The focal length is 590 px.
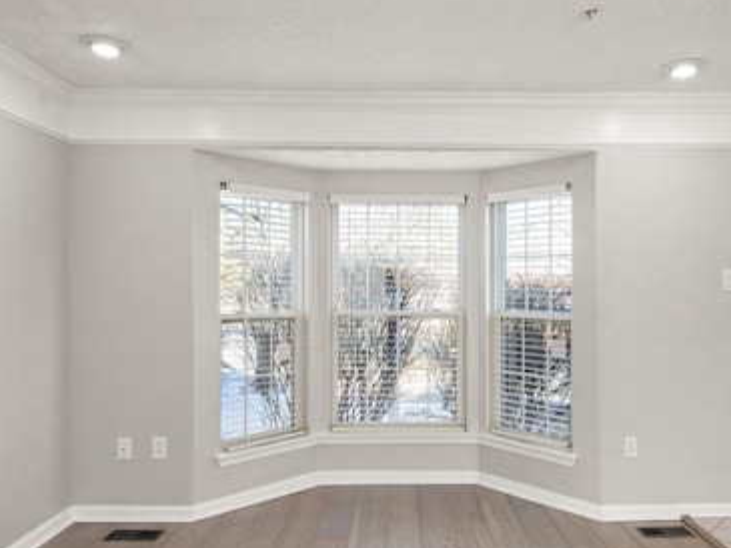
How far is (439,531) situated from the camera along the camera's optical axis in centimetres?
330

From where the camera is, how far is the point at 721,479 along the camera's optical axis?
3385 mm

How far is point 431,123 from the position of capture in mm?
3480

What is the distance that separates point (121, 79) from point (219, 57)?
0.72 m

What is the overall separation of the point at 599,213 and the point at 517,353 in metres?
1.12

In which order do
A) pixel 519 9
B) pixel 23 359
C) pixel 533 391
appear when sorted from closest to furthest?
pixel 519 9 < pixel 23 359 < pixel 533 391

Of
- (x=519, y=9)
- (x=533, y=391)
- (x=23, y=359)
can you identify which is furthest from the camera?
(x=533, y=391)

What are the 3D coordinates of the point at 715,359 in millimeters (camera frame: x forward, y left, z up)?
(3378, -2099, -508)

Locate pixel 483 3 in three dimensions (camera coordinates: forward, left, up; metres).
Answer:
(2.26, -0.47, 1.06)

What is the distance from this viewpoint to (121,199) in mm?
3603

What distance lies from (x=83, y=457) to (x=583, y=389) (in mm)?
3009

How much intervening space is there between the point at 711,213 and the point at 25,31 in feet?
12.1

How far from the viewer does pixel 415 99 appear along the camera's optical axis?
135 inches

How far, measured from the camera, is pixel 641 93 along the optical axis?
3.29 m

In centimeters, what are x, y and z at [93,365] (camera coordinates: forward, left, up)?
(361, 157, -53)

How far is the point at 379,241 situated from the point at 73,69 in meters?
2.12

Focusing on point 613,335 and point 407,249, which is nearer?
point 613,335

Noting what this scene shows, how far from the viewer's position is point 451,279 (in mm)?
4240

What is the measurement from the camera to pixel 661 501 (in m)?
3.41

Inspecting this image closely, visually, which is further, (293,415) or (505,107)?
(293,415)

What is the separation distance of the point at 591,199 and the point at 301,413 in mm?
2419

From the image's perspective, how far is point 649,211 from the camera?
3.42 metres
